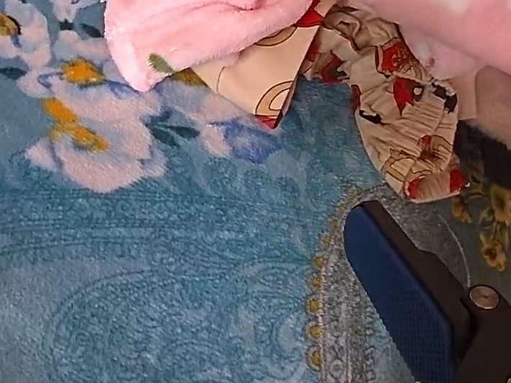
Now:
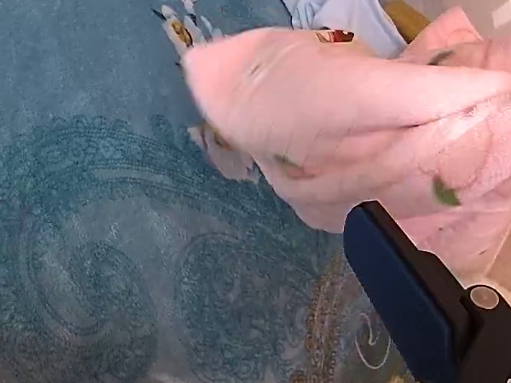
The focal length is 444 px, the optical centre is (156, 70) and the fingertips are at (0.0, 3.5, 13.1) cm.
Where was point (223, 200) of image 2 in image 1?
[103, 227]
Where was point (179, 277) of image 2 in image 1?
[53, 360]
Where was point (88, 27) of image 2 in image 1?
out of view
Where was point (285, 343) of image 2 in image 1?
[266, 380]
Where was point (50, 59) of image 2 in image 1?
out of view
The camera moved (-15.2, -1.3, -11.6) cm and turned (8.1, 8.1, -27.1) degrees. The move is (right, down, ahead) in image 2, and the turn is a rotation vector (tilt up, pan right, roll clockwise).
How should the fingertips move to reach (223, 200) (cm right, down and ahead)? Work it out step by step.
Same point in image 1: (103, 227)
Lens distortion: small
With the camera's turn undone = (103, 227) rotated by (-8.1, -8.1, 27.1) degrees = (-54, 245)
Shift in x = -54 - 223 = -277 px
Pixels from centre = -54 - 156 = -210 px
Depth = (focal length * move right - pixels from centre * move ahead) / shift = (444 * (-15.2) - (-210) * (-11.6)) / (-277) = (-6748.8 - 2436) / (-277) = -9184.8 / (-277) = 33.2 cm
Right of the camera ~ 5.2 cm
Down from the camera ~ 10.1 cm
From the fingertips = (right, down, depth) - fingertips = (5.2, 10.1, 33.2) - (0.0, 3.5, 13.1) = (5.2, 6.6, 20.1) cm
Between the fingers? no
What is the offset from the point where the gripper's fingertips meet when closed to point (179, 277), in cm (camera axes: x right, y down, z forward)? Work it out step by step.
Same point in image 1: (53, 360)
Lens distortion: too large to triangulate
Depth by eye ~ 26.2 cm
Right of the camera ~ 1.5 cm
Down from the camera ~ 13.3 cm
From the fingertips = (right, down, depth) - fingertips = (1.5, 13.3, 26.2) - (0.0, 3.5, 13.1) = (1.5, 9.8, 13.1) cm
Between the fingers? no
